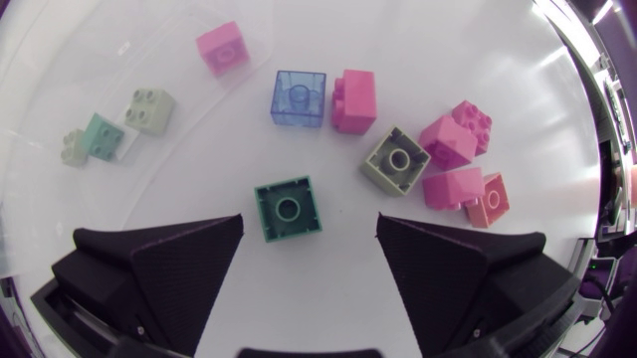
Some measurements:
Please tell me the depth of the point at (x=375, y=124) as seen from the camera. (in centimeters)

Seen from the camera, the point at (x=375, y=124) lies at a depth of 15.2 cm.

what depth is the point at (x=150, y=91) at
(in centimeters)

The point at (x=150, y=91) has a depth from the camera of 13.1 cm.

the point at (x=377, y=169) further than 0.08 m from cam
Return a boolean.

True

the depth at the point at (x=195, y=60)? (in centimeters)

The camera is separated from the point at (x=195, y=60) by 16.3 cm.

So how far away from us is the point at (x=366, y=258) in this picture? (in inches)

The z-distance from the camera to the point at (x=366, y=258) is 5.3 in.

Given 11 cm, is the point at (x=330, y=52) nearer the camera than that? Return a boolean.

False

